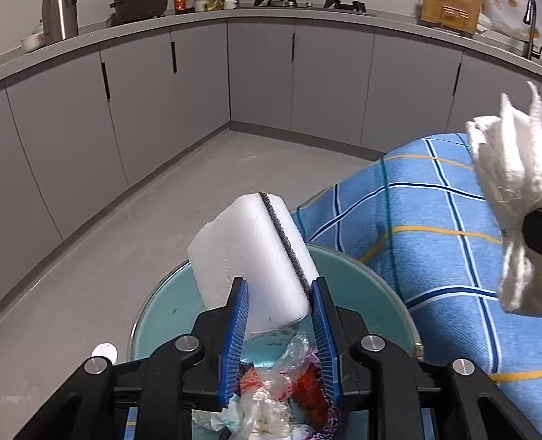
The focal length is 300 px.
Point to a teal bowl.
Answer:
(376, 287)

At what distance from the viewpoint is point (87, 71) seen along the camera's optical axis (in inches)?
33.53

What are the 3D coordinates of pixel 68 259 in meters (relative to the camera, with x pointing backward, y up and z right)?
(-1.031, -0.163, -0.817)

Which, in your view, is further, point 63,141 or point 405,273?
point 63,141

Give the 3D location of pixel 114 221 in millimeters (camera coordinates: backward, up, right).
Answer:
(-1215, -11, -688)

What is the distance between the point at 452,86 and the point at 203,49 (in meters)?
1.25

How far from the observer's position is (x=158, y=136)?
1.34 meters

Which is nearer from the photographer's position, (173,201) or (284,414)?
(284,414)

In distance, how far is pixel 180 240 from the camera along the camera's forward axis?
1145mm

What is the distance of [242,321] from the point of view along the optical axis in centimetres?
10.3

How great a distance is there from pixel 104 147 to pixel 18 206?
1.421ft

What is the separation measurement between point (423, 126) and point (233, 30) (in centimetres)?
115.1

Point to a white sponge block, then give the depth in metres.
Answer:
(253, 263), 0.123 metres

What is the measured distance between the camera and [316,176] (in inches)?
59.14

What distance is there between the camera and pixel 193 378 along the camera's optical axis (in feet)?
0.23

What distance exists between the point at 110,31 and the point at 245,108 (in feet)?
3.32

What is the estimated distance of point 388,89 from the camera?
1310mm

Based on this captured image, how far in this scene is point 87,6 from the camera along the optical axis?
44.08 inches

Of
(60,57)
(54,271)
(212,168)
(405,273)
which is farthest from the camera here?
(212,168)
